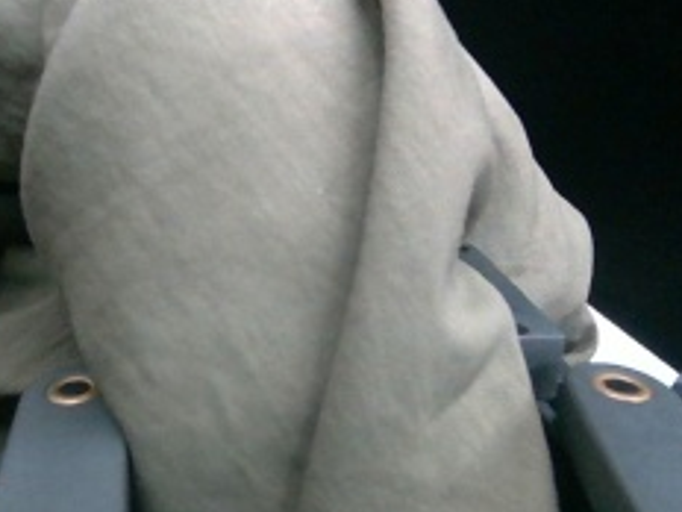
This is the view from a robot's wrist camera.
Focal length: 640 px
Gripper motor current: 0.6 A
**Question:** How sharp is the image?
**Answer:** Soft and slightly blurry.

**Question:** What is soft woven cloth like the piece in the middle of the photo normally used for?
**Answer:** Cloth like this is normally used for making things such as clothes, covers or furnishings.

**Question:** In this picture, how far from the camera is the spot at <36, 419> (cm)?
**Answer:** 6.6

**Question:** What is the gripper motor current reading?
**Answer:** The gripper motor current is 0.6 A.

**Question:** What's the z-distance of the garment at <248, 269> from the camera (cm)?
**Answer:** 6.5

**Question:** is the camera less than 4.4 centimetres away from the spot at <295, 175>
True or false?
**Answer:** false

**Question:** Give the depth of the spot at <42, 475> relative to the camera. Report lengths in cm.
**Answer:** 5.8

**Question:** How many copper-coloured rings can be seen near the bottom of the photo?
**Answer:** There are two copper-coloured rings.

